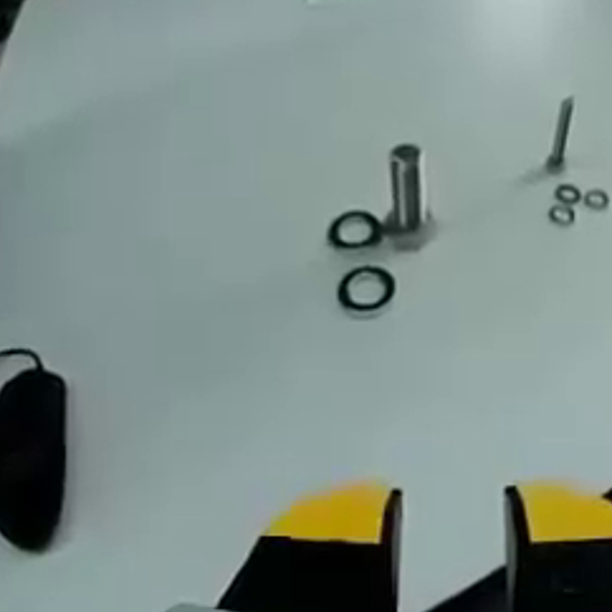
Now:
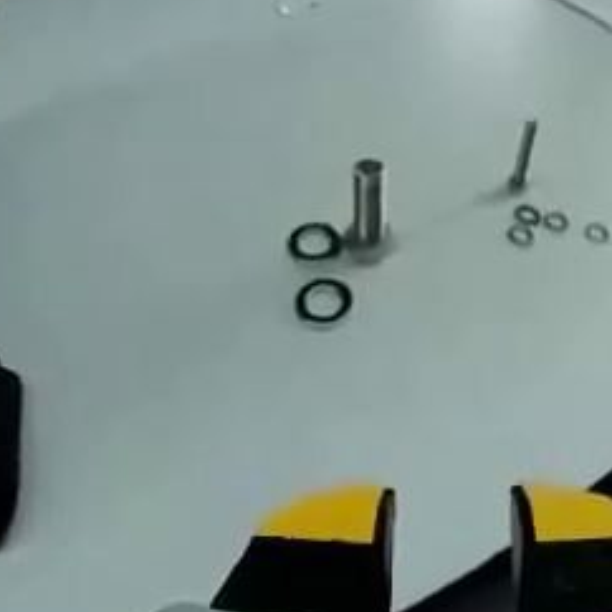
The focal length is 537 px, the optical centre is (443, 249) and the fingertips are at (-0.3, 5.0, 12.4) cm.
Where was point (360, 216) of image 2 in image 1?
[399, 202]
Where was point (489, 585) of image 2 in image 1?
[503, 584]
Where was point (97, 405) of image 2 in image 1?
[140, 403]
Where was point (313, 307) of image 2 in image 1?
[356, 296]
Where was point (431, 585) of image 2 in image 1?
[458, 583]
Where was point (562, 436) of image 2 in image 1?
[603, 416]
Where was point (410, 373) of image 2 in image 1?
[453, 359]
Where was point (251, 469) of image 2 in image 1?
[294, 463]
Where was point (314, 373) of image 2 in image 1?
[357, 363]
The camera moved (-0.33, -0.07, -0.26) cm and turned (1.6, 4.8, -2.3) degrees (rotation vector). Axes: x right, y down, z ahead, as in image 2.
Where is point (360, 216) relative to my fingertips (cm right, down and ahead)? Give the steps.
Match in image 1: (399, 202)
Lens distortion: small
Without the rotation = (399, 202) rotated by (-1.6, -4.8, 2.3) degrees = (355, 214)
Parallax in x = 355 - 360 = -5 px, too small to triangulate
Estimated depth ~ 32.5 cm
Right of the camera = (x - centre x) * depth / focal length = (360 - 443) * 32.5 / 537 = -5.0 cm
Down from the camera = (y - centre y) * depth / focal length = (216 - 249) * 32.5 / 537 = -2.0 cm
From the fingertips = (right, down, depth) - fingertips = (-5.0, -2.0, 32.5) - (-0.3, 5.0, 12.4) = (-4.7, -7.0, 20.1) cm
Between the fingers? no
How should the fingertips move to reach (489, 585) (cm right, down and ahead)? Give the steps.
Match in image 1: (503, 584)
Lens distortion: too large to triangulate
Estimated depth ~ 22.7 cm
Right of the camera ~ 2.3 cm
Down from the camera ~ 16.6 cm
From the fingertips = (right, down, depth) - fingertips = (2.3, 16.6, 22.7) - (-0.3, 5.0, 12.4) = (2.6, 11.6, 10.3) cm
Between the fingers? no
